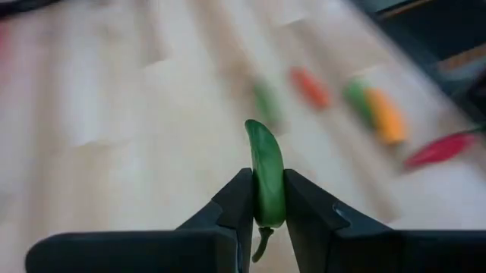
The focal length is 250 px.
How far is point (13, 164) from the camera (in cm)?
25.4
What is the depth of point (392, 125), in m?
0.206
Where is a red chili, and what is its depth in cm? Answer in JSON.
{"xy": [449, 145], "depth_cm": 19.3}
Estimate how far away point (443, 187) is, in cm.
18.8
